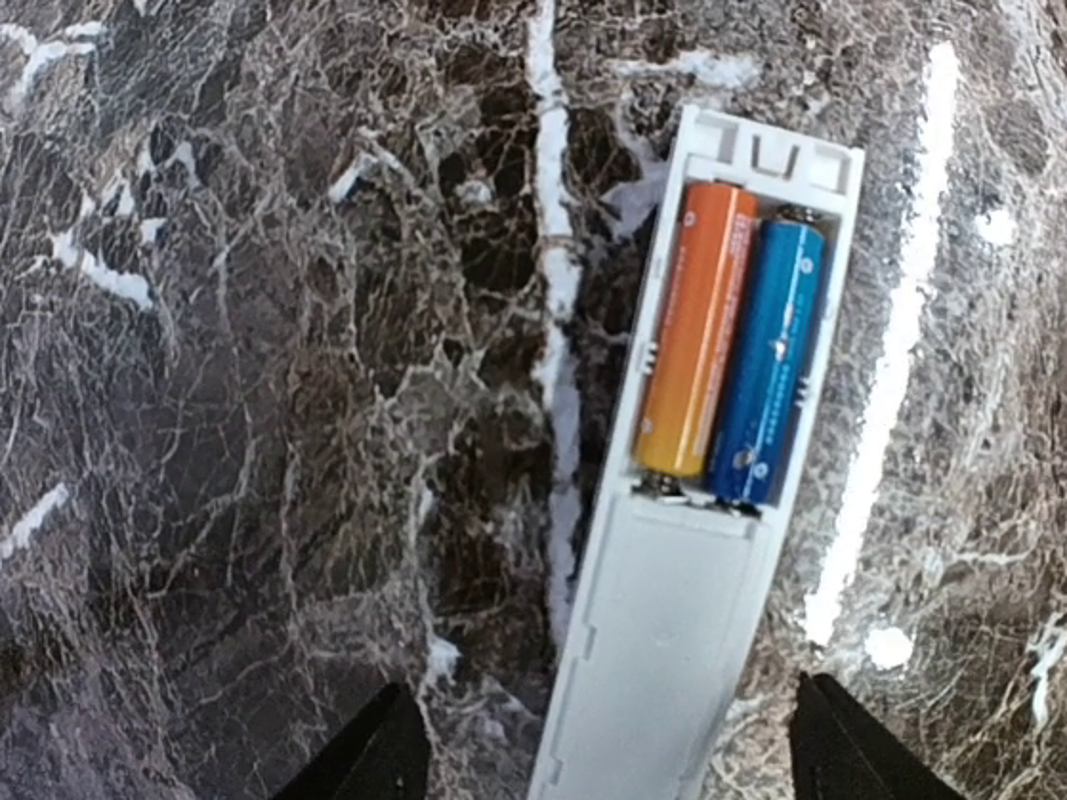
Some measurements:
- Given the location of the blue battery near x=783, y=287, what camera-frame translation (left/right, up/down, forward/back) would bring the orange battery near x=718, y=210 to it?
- right 1.0 centimetres, then down 1.1 centimetres, then forward 0.0 centimetres
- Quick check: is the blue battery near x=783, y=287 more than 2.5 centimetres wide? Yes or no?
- no
